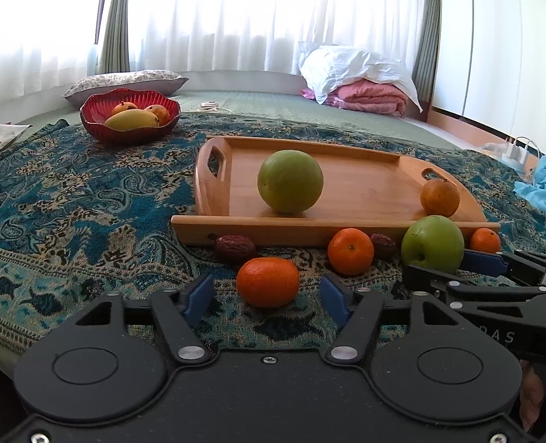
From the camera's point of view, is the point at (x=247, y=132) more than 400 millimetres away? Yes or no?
Yes.

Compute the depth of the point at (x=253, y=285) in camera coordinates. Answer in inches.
5.6 inches.

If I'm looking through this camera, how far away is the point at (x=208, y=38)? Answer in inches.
Around 53.4 inches.

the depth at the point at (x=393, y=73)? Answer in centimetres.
About 126.0 centimetres from the camera.

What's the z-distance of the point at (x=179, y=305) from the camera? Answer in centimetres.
The camera is 9.3 centimetres from the point at (x=179, y=305).

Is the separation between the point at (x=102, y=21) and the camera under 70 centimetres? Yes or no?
No.

